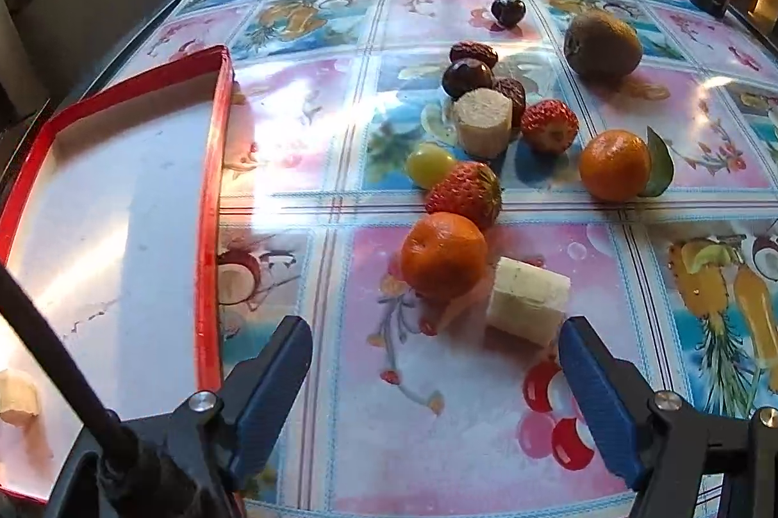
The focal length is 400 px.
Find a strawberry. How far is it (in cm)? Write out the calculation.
Location: (464, 193)
Edges: (439, 182), (501, 203)
Span in pixels = sqrt((501 - 439)^2 + (203 - 182)^2) = 65 px
Actual span ≈ 2.8 cm
Distance from the camera = focal length * actual span / span in pixels = 400 * 2.8 / 65 = 17.2 cm
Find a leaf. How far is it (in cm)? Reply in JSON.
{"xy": [660, 165], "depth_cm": 17.0}
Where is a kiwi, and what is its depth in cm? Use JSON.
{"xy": [602, 46], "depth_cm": 22.4}
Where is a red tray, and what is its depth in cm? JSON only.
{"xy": [209, 193], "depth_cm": 16.1}
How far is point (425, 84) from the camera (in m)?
0.242
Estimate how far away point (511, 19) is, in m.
0.284
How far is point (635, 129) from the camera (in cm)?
22.1
